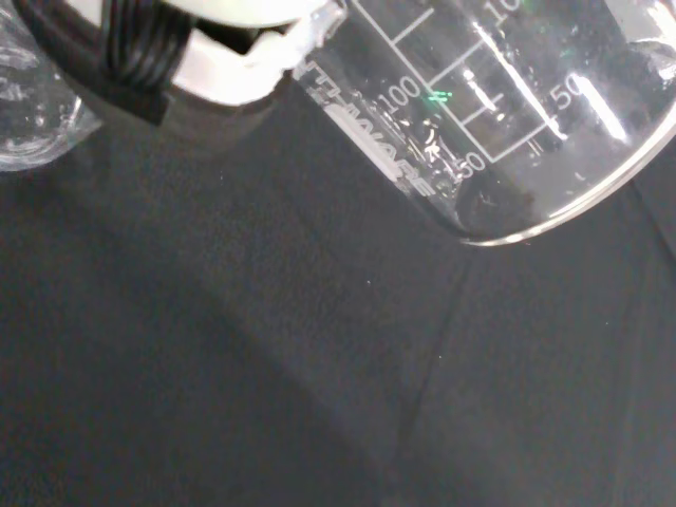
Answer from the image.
Tell me the distance from the viewpoint to pixel 288,362. In cm, please.
28.5cm
What distance separates pixel 393,475 from pixel 632,289, in cm?
34.2cm
what depth is pixel 615,409 at
In cm, please.
49.6cm
Give me the direct distance from pixel 615,409 to pixel 571,412. In cm, please.
6.8cm
From where this photo was taken, how far away is pixel 529,266, in cm?
44.8cm
Say the depth of pixel 632,289. In cm, please.
56.1cm
i need the depth for pixel 393,475
In cm, please.
31.7cm
